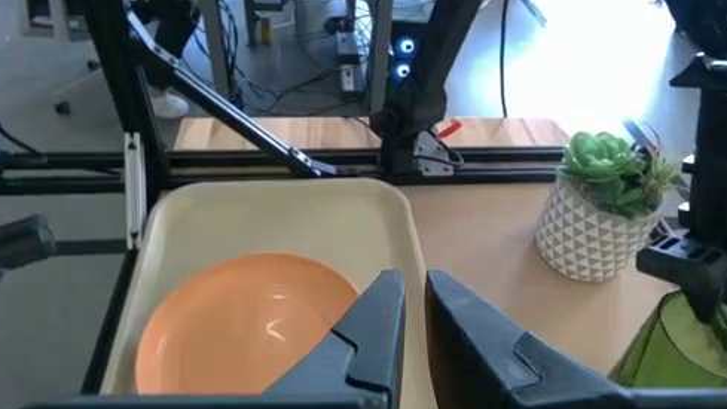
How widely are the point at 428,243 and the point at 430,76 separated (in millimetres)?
228

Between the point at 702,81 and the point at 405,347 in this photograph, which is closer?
the point at 702,81

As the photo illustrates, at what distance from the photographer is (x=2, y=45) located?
2881 millimetres

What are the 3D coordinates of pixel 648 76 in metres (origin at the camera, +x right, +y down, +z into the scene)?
(1.868, -0.836, 3.097)

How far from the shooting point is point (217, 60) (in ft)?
6.13

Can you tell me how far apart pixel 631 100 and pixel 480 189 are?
2611 millimetres

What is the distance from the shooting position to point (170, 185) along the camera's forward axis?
735 mm

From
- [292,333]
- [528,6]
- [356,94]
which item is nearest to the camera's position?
[292,333]

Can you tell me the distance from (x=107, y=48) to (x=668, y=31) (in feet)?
13.79

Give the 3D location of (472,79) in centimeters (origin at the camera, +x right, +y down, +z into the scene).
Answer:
(63.7, -73.0, 282.2)

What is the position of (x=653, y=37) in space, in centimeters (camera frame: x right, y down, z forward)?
(216.4, -124.3, 353.6)

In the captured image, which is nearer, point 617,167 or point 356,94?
point 617,167

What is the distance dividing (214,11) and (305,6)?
145.6 cm

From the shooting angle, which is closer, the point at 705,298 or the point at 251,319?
the point at 705,298

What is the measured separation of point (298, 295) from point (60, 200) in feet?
1.37

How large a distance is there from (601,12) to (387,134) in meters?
3.89

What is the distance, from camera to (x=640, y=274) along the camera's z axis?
659 mm

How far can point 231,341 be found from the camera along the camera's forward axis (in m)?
0.55

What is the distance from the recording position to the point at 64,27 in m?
2.32

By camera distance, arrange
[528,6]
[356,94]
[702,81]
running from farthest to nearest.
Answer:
[528,6] > [356,94] > [702,81]

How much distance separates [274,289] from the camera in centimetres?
59.1

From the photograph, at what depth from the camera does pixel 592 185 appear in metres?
0.58

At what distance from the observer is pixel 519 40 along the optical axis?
3383mm
